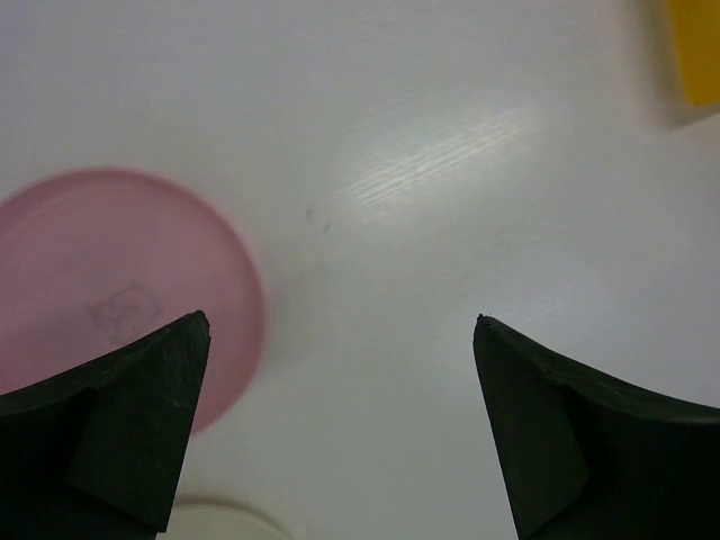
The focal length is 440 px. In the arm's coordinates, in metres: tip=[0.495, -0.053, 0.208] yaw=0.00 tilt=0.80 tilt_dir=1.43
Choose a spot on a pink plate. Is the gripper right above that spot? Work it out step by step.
Pink plate: at (110, 252)
Going straight down, the gripper lands at: (320, 275)
Error right in the picture ≈ -0.146 m
Error up in the picture ≈ 0.021 m
Picture right, in the arm's axes = (cos(yaw), sin(yaw)) = (cos(0.00), sin(0.00)) = (1.000, 0.000)
Picture up, in the arm's axes = (-sin(yaw), cos(yaw)) = (0.000, 1.000)
Move = error right × picture right + error up × picture up = -0.146 × (1.000, 0.000) + 0.021 × (0.000, 1.000) = (-0.146, 0.021) m
Target = tip + move = (0.495, -0.053) + (-0.146, 0.021) = (0.349, -0.032) m
Length of the move = √((-0.146)² + 0.021²) = 0.148 m
Lined up (within 0.02 m)? 0.148 ≥ 0.02, so no
